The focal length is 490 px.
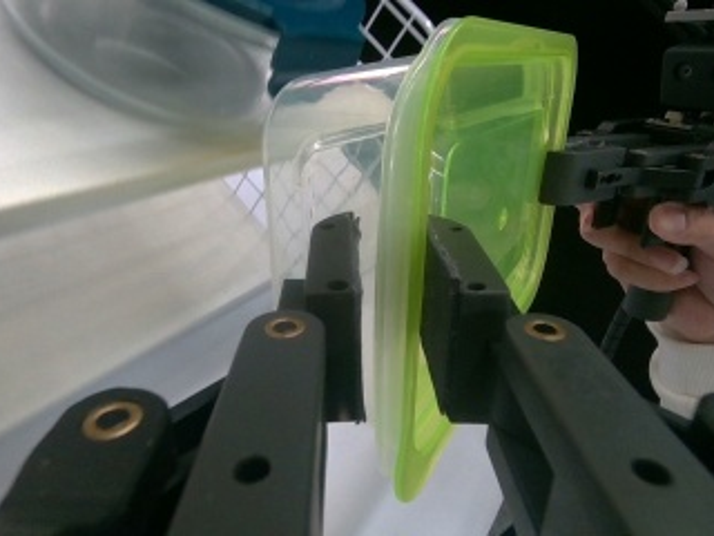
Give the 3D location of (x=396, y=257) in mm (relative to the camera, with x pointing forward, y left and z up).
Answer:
(102, -8, 2)

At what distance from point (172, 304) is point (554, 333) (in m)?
0.339

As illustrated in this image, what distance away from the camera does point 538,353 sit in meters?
0.072

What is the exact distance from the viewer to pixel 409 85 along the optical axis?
0.318 ft

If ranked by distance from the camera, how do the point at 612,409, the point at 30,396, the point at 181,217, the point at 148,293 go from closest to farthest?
the point at 612,409, the point at 30,396, the point at 148,293, the point at 181,217

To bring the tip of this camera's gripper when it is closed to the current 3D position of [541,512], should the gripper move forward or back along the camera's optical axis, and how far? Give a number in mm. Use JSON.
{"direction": "back", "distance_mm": 40}

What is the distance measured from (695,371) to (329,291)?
0.331 meters

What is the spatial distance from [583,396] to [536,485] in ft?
0.058

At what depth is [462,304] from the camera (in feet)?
0.272

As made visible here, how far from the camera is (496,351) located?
0.275 ft

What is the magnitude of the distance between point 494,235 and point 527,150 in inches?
1.48

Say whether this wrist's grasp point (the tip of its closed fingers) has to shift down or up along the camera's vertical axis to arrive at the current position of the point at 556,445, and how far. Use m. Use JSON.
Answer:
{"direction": "down", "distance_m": 0.026}

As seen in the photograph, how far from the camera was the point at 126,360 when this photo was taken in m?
0.327

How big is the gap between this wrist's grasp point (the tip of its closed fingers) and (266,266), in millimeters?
349

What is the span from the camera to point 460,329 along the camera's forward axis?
8.5 cm

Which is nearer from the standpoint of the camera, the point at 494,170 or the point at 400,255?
the point at 400,255

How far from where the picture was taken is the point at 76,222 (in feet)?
1.195

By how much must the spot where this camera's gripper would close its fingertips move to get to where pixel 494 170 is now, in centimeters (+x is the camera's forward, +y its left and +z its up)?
(9.0, -5.2, 3.5)

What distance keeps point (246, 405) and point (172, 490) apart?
0.046 ft

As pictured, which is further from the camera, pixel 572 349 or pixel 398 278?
pixel 398 278

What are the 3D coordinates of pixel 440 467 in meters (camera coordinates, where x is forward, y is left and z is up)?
(0.442, -0.076, -0.182)

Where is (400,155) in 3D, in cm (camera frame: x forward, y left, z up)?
(9.7, -0.9, 2.2)

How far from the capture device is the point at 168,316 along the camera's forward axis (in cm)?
36.2

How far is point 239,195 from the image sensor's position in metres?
0.480

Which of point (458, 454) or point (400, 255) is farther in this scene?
point (458, 454)

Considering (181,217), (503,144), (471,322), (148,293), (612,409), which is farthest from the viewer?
(181,217)

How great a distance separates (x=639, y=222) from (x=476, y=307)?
0.774 feet
